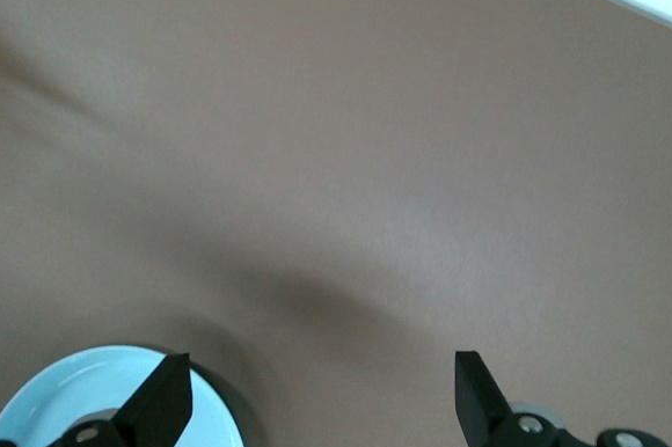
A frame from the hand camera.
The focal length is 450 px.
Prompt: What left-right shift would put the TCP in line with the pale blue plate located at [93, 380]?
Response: Left by 17.4 cm

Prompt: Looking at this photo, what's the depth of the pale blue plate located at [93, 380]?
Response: Roughly 31.9 cm

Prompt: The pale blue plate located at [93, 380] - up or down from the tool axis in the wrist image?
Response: Down

